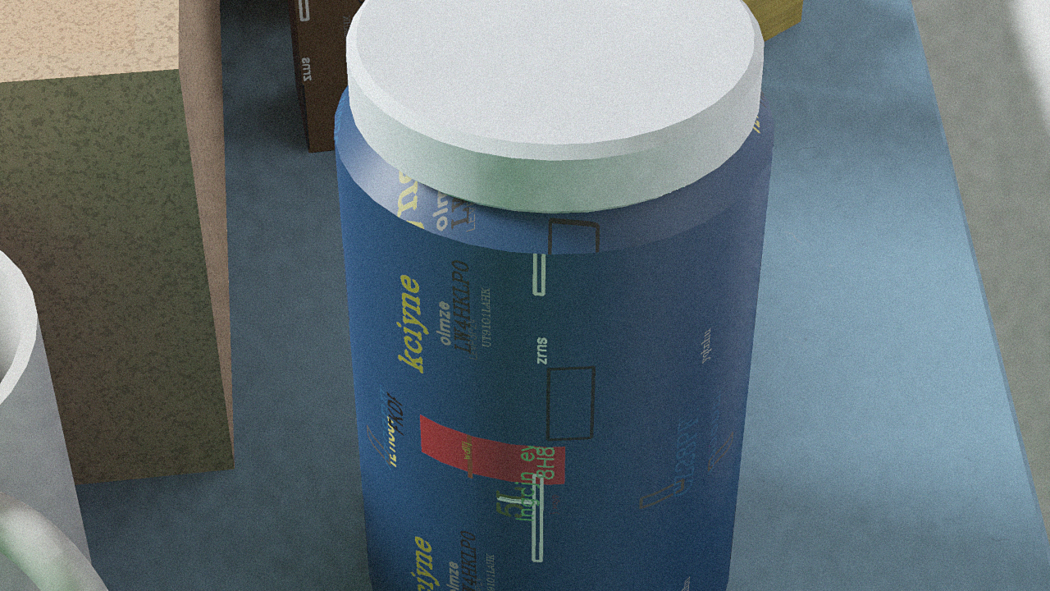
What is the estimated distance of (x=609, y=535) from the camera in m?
0.379

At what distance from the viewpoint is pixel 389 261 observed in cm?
34.9

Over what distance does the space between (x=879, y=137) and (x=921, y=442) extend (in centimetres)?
13.8

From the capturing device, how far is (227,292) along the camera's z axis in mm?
520

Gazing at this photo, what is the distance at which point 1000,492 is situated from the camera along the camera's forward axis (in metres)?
0.467

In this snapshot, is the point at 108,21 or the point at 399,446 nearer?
the point at 399,446

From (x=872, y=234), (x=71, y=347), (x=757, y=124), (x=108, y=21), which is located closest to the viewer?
(x=757, y=124)

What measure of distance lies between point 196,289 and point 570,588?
117 mm

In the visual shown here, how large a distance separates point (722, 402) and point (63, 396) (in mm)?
168

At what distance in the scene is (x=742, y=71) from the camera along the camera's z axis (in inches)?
13.37

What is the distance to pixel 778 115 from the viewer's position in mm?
596

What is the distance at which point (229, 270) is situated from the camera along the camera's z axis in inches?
21.07

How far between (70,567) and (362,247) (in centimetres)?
8.1

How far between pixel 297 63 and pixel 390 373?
23.1 centimetres

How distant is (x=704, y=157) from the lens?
33.4 cm

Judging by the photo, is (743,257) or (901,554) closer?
(743,257)

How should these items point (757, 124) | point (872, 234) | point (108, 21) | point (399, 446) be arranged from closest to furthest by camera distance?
point (757, 124) < point (399, 446) < point (872, 234) < point (108, 21)

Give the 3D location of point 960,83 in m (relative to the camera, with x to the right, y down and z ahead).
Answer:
(0.196, -0.095, 0.836)

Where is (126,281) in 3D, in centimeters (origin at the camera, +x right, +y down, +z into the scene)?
(-9.2, -0.3, 43.1)

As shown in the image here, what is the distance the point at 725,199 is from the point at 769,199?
0.224 m

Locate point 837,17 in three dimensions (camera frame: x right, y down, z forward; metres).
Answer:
(0.108, -0.096, 0.642)

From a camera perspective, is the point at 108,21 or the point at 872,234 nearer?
the point at 872,234

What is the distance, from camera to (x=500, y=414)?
357 mm
